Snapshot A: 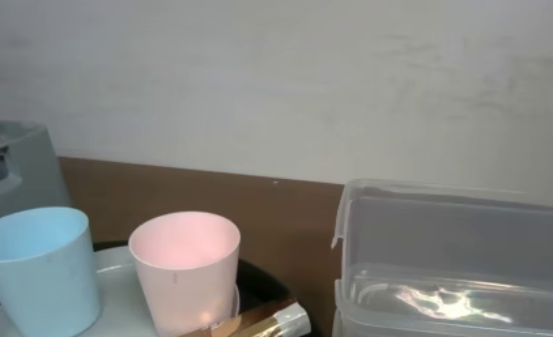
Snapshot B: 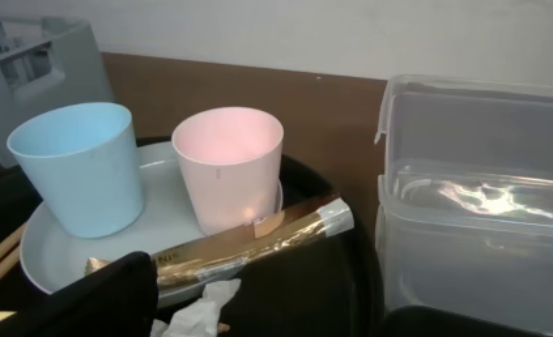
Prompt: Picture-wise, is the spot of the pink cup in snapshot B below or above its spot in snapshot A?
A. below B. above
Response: B.

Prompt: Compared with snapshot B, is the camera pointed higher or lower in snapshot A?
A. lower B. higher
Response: B.

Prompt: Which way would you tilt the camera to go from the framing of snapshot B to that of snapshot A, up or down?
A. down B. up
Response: B.

